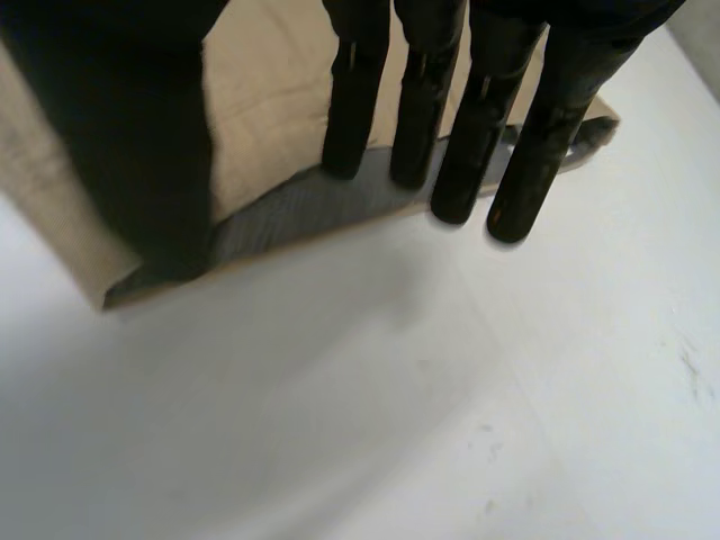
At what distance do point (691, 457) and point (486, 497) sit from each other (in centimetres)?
16.6

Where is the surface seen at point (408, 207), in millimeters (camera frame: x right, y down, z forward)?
(29, -32, 244)

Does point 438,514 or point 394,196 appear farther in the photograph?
point 394,196

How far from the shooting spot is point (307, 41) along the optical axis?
256 millimetres

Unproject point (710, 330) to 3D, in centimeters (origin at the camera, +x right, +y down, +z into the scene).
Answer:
(27.3, 4.9, 33.8)

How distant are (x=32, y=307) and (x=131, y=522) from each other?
8.0 cm

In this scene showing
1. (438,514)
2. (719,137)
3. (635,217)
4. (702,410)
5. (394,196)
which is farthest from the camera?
(719,137)

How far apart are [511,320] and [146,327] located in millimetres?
185

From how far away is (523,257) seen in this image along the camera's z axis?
273 mm

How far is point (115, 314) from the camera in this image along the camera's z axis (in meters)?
0.163

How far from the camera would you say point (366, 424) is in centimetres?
18.8

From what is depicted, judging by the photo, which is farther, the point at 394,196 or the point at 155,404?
the point at 394,196

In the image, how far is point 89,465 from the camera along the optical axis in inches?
5.74

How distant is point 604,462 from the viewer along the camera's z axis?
240mm

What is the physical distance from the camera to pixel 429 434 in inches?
7.86

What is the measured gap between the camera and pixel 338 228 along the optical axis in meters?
0.218

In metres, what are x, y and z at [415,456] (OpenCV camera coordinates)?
(0.026, 0.083, 0.193)

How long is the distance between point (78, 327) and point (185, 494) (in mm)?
70

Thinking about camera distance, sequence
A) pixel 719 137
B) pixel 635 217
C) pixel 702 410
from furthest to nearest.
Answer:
pixel 719 137, pixel 635 217, pixel 702 410

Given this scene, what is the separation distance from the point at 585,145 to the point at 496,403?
23.7 centimetres

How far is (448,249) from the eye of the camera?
0.247m

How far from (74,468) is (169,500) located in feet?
0.106

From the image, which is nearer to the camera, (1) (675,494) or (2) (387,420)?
(2) (387,420)
